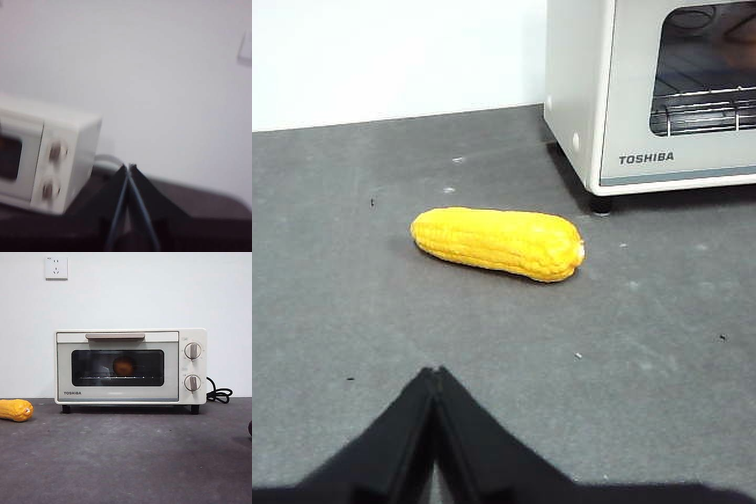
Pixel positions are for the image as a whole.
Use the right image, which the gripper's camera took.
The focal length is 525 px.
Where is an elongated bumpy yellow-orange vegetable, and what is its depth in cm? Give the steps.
Location: (498, 242)
Opposite edges: (412, 223), (585, 256)
Apparent span = √((585 - 412)² + (256 - 223)²) = 176 px
Real span ≈ 13.2 cm
Distance from the camera = focal length × real span / apparent span = 525 × 13.2 / 176 = 39.4 cm
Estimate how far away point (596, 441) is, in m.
0.253
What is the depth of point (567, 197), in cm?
47.6
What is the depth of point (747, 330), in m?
0.309
